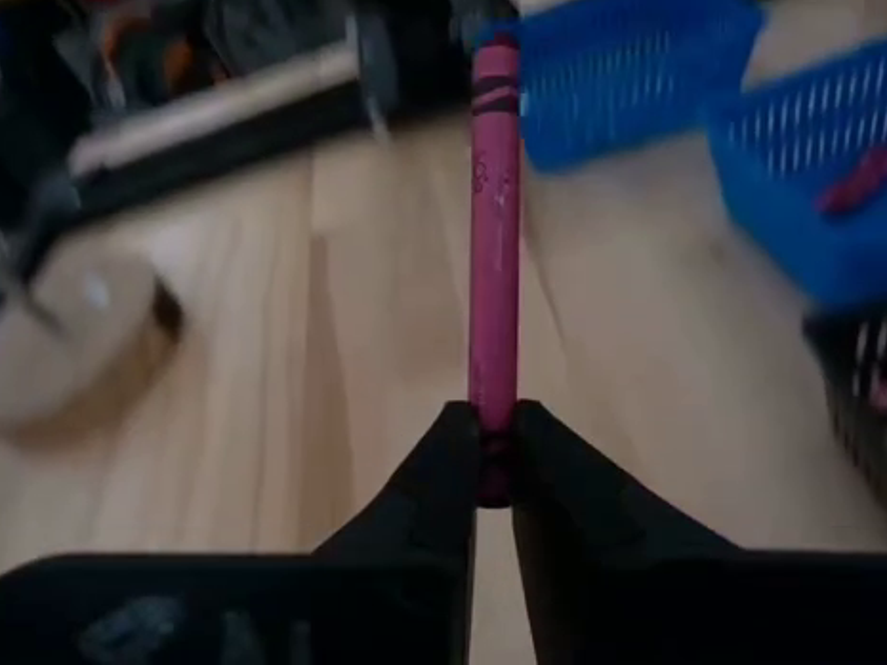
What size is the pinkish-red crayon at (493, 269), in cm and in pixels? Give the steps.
Real size ≈ 7.6 cm
Edge pixels: (491, 507), (497, 31)
Size in the image = √((497 - 491)² + (507 - 31)²) = 476 px
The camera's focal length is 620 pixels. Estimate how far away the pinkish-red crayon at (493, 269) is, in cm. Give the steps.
Depth = focal length · real size / size in the image = 620 · 7.6 / 476 = 9.9 cm
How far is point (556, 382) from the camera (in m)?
0.290
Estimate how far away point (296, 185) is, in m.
0.481
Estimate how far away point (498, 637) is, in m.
0.224
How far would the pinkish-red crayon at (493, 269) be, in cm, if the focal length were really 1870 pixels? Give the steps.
Depth = focal length · real size / size in the image = 1870 · 7.6 / 476 = 29.9 cm
